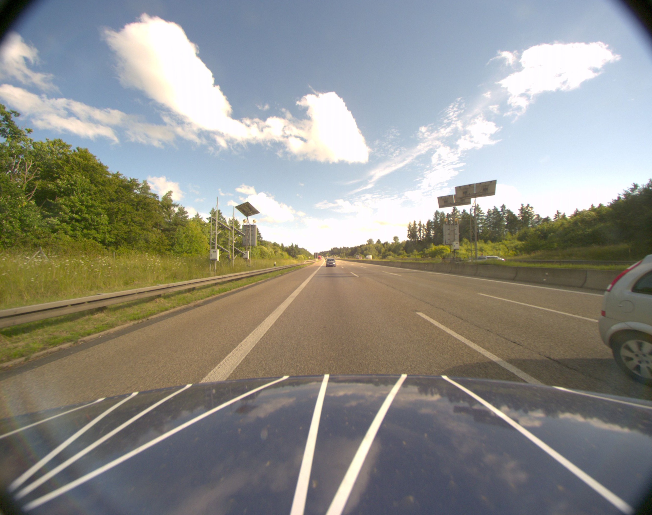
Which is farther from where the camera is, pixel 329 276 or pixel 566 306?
pixel 329 276

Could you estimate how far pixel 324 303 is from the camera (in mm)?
8435

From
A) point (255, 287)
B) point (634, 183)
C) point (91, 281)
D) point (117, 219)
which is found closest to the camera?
point (91, 281)

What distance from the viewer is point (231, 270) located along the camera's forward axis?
54.0 ft

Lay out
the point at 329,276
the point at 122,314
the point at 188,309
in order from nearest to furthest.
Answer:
the point at 122,314 < the point at 188,309 < the point at 329,276

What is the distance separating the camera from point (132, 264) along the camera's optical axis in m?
11.8

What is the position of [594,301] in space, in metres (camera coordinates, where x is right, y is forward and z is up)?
(3.59, 3.08, -0.56)

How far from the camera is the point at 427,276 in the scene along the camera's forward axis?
1809 centimetres

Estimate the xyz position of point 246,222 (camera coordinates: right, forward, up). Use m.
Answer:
(-7.93, 22.42, 3.68)

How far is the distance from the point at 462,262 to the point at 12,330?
22.8 meters

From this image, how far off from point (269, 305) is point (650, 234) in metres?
38.6

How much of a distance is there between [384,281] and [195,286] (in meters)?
11.1

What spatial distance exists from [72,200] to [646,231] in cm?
7061

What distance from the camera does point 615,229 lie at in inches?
996

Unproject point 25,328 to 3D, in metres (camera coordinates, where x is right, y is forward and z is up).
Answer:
(-5.43, 4.12, -1.22)

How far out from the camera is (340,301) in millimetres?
8645

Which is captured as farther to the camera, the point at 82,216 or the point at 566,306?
the point at 82,216

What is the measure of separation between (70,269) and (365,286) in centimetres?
1360

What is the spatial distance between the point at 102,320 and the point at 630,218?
4219 cm

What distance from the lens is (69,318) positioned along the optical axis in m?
4.80

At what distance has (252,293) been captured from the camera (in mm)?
11246

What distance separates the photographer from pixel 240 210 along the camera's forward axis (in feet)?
74.1

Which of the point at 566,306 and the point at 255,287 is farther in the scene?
the point at 255,287
